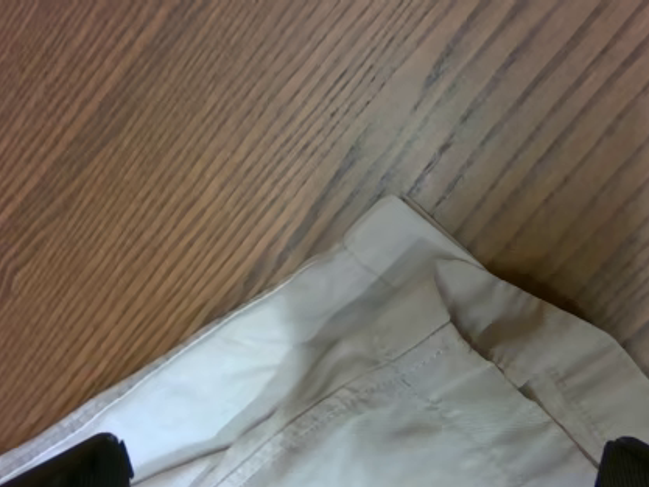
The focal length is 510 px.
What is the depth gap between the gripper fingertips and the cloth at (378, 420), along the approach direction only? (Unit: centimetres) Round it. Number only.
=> 9
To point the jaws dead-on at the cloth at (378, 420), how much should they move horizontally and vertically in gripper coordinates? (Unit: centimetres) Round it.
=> right: 1 and down: 7
